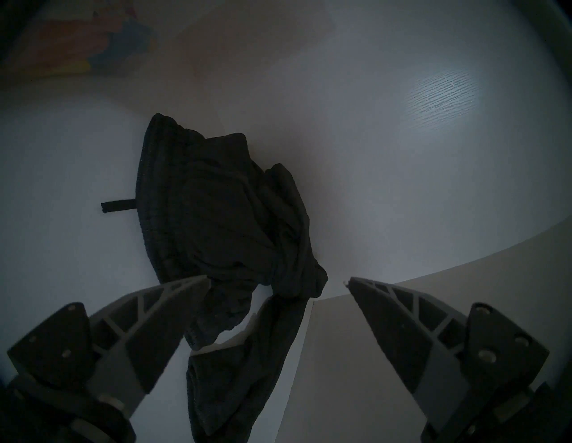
measured depth of pixel [239, 356]	238 mm
measured depth of pixel [157, 333]	71 mm
measured depth of pixel [428, 74]	293 mm
measured depth of pixel [224, 258]	221 mm
measured depth of pixel [399, 407]	222 mm
